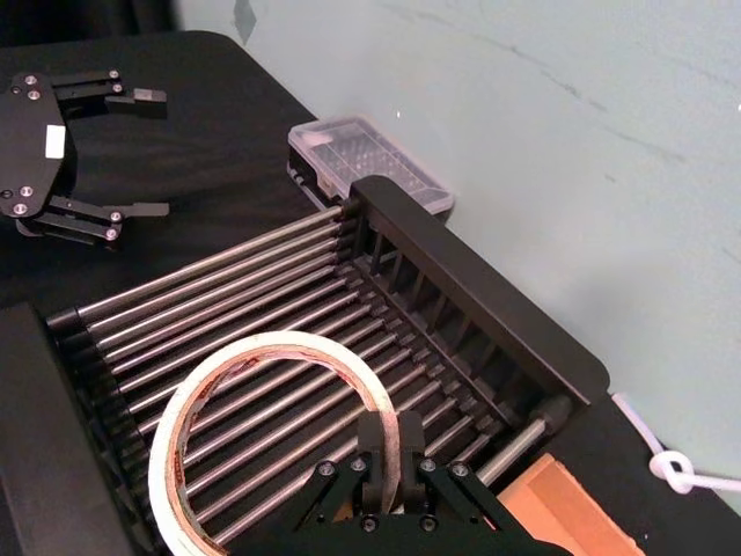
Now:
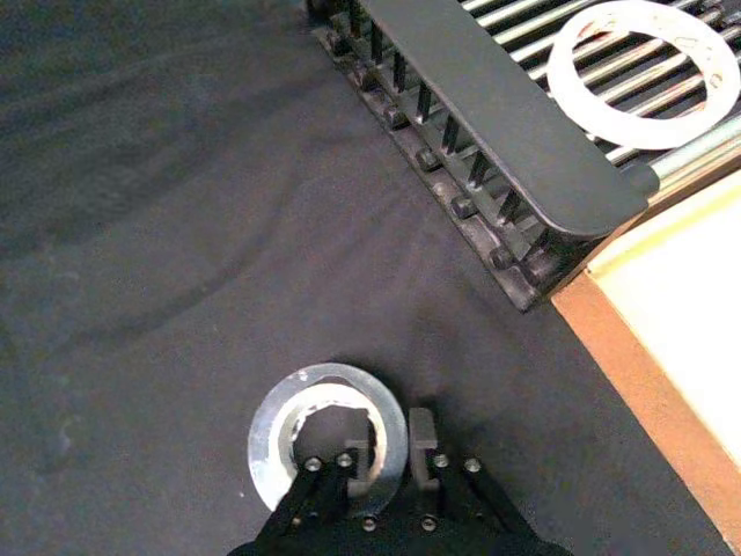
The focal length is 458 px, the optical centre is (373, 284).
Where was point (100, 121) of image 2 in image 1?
out of view
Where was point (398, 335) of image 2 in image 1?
out of view
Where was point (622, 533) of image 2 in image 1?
out of view
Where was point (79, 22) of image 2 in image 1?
out of view
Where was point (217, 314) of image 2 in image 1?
out of view
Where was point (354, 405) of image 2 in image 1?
out of view
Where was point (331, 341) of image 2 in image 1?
out of view
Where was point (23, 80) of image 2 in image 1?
out of view
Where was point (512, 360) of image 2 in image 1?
out of view
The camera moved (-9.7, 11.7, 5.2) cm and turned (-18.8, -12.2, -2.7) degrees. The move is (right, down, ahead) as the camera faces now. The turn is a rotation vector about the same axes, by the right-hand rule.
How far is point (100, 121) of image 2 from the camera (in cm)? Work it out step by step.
Same point in image 1: out of view, so can't triangulate
Depth ≈ 25.6 cm
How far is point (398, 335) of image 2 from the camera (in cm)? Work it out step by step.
Same point in image 1: out of view, so can't triangulate
Depth ≈ 20.7 cm
